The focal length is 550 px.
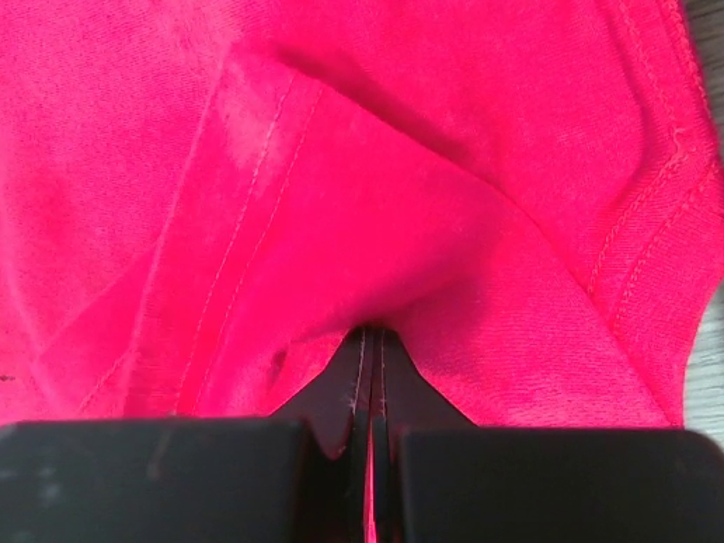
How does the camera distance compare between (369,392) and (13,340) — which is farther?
(13,340)

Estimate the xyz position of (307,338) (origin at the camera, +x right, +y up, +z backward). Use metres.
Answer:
(-0.015, -0.019, -0.154)

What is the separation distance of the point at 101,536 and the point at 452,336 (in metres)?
0.12

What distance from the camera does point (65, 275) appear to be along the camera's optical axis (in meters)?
0.18

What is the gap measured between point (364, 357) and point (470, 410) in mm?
51

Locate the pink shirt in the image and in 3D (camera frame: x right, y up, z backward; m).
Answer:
(424,107), at (0.014, 0.037, -0.124)

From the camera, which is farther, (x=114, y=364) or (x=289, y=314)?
(x=114, y=364)

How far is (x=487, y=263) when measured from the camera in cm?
13.3

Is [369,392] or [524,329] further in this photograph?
[524,329]

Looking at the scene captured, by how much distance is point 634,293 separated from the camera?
0.12 m

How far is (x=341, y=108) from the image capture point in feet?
0.41

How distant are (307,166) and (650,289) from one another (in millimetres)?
85

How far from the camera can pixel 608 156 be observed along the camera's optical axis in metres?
0.12

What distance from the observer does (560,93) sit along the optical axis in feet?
0.38

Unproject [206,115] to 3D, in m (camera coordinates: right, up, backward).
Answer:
(-0.039, 0.039, -0.139)

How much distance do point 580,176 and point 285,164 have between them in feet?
0.23

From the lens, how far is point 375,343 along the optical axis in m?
0.13

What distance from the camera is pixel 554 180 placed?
122 millimetres
